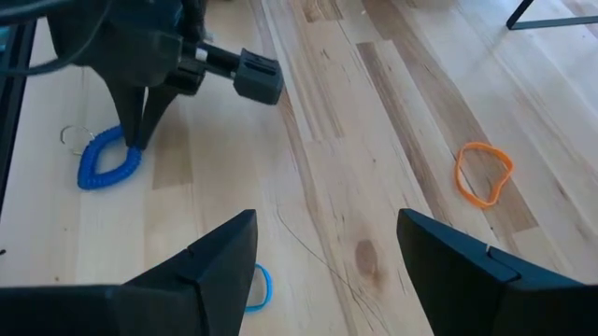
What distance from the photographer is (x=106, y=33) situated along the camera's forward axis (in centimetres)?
14.2

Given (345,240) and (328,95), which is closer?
(345,240)

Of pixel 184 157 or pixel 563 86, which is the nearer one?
pixel 184 157

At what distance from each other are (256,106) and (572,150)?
0.307 m

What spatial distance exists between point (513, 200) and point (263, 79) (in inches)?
9.20

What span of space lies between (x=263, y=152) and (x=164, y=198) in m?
0.086

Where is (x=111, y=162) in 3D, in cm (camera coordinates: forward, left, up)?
(24.0, 15.5, 0.4)

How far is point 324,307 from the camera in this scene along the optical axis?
20.8cm

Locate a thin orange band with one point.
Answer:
(483, 173)

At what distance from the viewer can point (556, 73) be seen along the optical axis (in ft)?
1.119

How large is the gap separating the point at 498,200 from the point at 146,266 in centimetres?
28.4

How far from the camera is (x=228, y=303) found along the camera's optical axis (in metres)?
0.075

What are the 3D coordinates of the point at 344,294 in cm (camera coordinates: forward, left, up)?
(21.3, -2.7, -9.0)

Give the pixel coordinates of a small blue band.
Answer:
[260,285]

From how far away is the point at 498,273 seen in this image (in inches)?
2.45

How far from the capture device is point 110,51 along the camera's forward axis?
149 mm

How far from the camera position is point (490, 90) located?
0.319 metres

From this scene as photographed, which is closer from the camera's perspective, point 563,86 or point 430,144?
point 430,144

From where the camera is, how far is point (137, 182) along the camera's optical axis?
23.6cm
